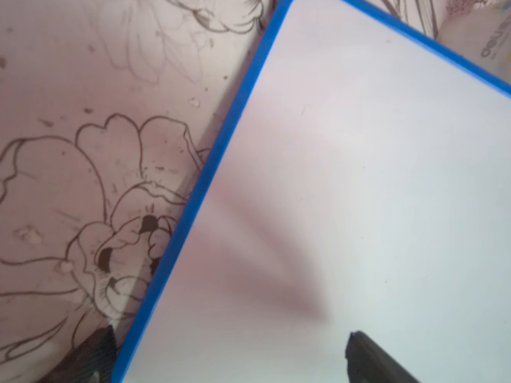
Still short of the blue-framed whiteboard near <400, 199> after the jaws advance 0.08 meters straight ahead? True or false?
false
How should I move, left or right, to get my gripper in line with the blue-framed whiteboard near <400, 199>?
right
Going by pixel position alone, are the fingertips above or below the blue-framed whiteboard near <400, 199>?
below
